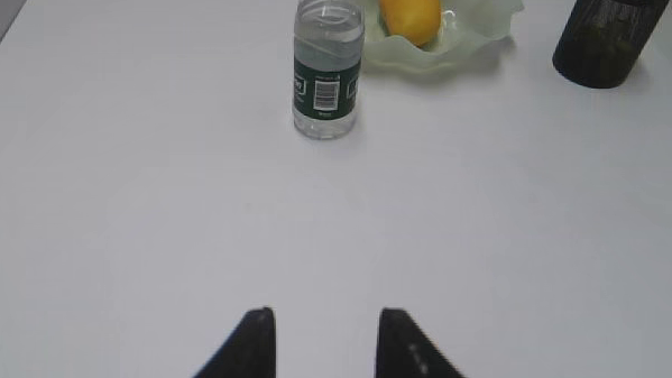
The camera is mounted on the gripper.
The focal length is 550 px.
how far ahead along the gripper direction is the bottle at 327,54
35.6 cm
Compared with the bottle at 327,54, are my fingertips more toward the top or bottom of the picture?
bottom
